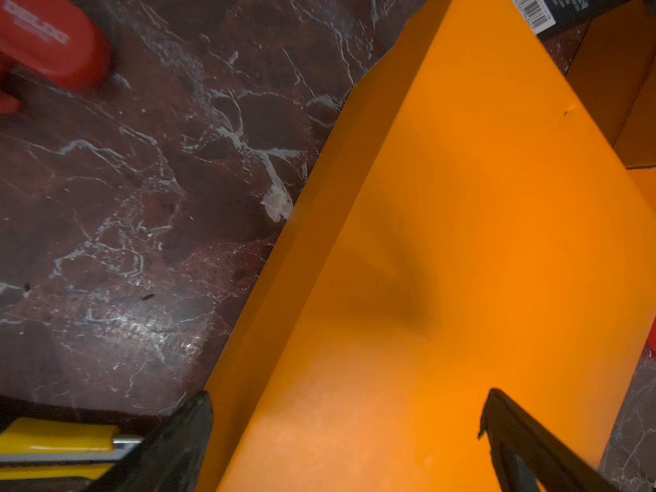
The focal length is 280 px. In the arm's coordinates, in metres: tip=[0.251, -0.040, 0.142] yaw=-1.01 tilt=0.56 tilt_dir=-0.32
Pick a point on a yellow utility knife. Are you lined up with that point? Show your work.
Yellow utility knife: at (36, 447)
Going straight down, the gripper lands at: (337, 385)
Gap right in the picture ≈ -0.134 m
Gap up in the picture ≈ -0.059 m
Picture right, in the arm's axes = (cos(yaw), sin(yaw)) = (cos(-1.01), sin(-1.01)) = (0.532, -0.847)
Picture up, in the arm's axes = (-sin(yaw), cos(yaw)) = (0.847, 0.532)
Move = gap right * picture right + gap up * picture up = -0.134 * (0.532, -0.847) + (-0.059) * (0.847, 0.532) = (-0.121, 0.082) m
Target = tip + move = (0.251, -0.040) + (-0.121, 0.082) = (0.130, 0.042) m
Distance to move = sqrt((-0.121)^2 + 0.082^2) = 0.146 m
Lined up (within 0.02 m)? 0.146 >= 0.02, so no
